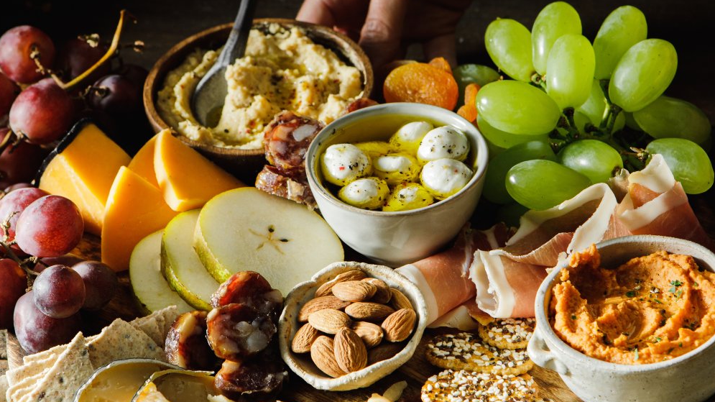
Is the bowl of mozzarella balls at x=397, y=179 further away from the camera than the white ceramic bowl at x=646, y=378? yes
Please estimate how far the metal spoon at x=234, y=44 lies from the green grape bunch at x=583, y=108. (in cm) 22.2
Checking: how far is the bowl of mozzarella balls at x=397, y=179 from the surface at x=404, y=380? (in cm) 11.3
